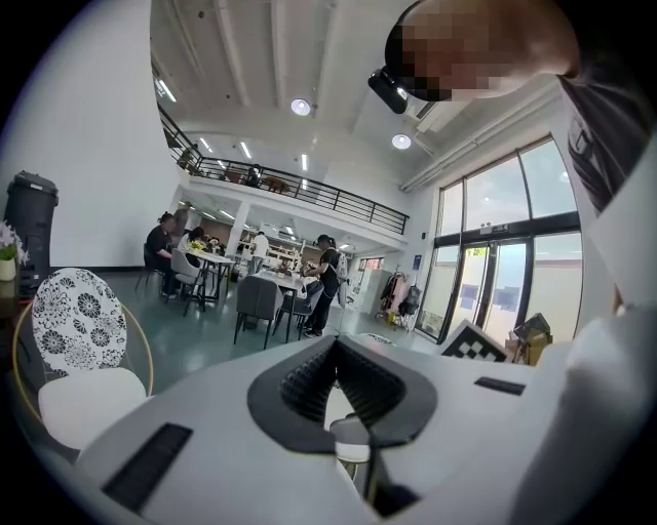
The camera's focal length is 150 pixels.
Q: Estimate depth: the spot at x=354, y=189. [m] Roughly is fine.
A: 4.9
Q: Depth of the spot at x=402, y=215 from the viewer? [m] Roughly is fine.
A: 5.0
Q: How far off is the spot at x=327, y=150 from whoever took this picture? [m] Roughly is fine.
A: 4.7
Q: Please report the distance between the lens and the spot at x=392, y=159. [m] Roughly is fine.
A: 4.9
Q: How far away does the spot at x=454, y=231 sit from the point where this was shot? [m] Roughly is fine.
A: 3.4
